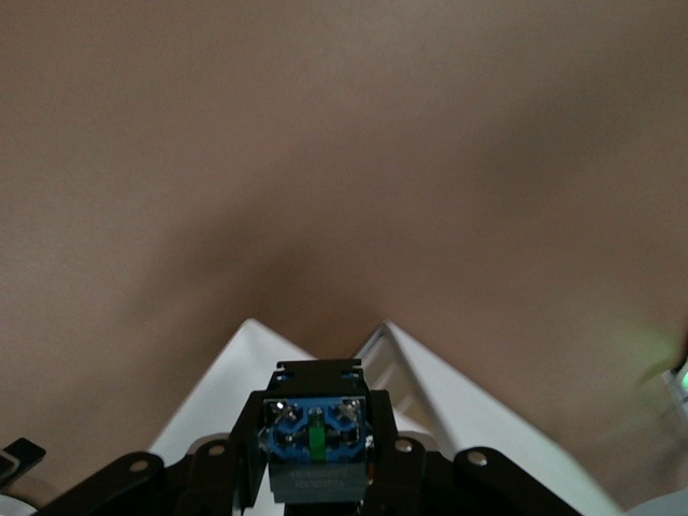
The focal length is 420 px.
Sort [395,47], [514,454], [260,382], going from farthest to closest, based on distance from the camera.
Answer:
[395,47] → [514,454] → [260,382]

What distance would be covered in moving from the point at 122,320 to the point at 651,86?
684 millimetres

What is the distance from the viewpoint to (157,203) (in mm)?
460

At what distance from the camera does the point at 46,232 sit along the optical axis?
456mm

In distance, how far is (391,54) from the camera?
446 millimetres

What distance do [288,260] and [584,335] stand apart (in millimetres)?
415

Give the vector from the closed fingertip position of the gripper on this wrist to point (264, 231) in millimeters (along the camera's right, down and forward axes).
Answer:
(-84, -92, 318)

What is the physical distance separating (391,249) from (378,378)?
6.03 inches

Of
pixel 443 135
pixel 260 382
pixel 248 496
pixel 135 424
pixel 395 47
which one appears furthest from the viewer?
pixel 135 424

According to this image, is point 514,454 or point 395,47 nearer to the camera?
point 514,454

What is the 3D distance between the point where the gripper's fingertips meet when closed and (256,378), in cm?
13.7

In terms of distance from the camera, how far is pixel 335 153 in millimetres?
467

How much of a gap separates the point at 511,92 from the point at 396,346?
314 millimetres

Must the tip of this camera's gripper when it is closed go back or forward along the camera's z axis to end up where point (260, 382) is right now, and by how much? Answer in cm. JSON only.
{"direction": "forward", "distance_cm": 12.6}

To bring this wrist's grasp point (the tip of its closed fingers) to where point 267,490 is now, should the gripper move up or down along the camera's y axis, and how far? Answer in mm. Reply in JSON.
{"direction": "down", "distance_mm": 46}

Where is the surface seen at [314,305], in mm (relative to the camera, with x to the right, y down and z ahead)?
(-40, 57, 513)

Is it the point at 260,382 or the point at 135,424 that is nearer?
the point at 260,382

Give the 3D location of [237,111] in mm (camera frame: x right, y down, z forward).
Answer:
(-117, -159, 444)

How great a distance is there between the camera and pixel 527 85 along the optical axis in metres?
0.469

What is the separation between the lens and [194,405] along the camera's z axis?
0.291 m

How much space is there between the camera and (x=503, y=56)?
45.8 centimetres

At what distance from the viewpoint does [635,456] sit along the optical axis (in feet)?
2.090

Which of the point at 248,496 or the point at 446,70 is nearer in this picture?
the point at 248,496

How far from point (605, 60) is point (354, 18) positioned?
29.2 cm

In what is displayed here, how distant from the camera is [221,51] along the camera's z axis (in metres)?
0.427

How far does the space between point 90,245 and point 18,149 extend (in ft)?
0.387

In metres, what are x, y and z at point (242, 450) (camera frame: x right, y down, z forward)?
(-0.030, 0.056, 0.121)
